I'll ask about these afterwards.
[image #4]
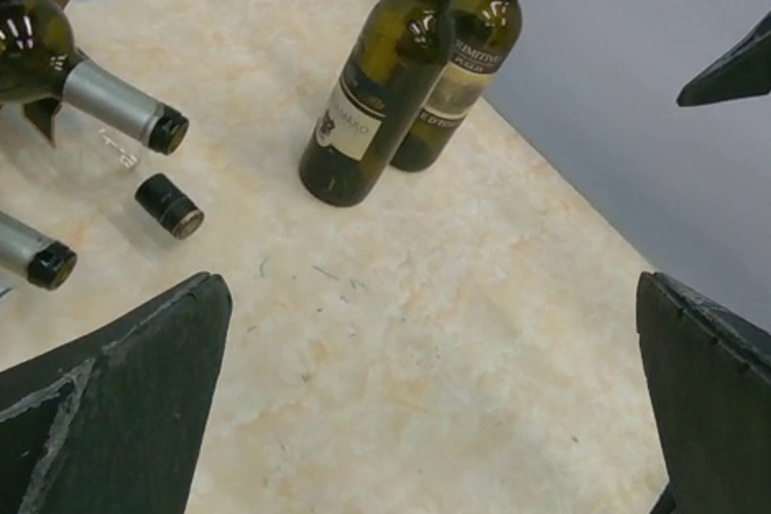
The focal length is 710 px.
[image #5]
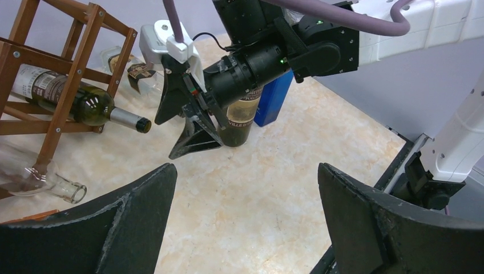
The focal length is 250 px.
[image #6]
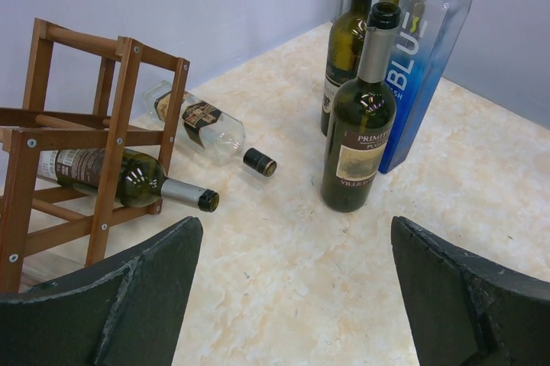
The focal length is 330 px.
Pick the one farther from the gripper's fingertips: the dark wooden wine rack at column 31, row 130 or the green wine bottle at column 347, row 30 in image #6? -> The green wine bottle
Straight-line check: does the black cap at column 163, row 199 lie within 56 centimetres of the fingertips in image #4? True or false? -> True
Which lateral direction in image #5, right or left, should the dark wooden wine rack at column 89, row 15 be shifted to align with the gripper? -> Right
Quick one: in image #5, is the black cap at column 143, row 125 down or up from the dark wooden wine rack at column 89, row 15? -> Down
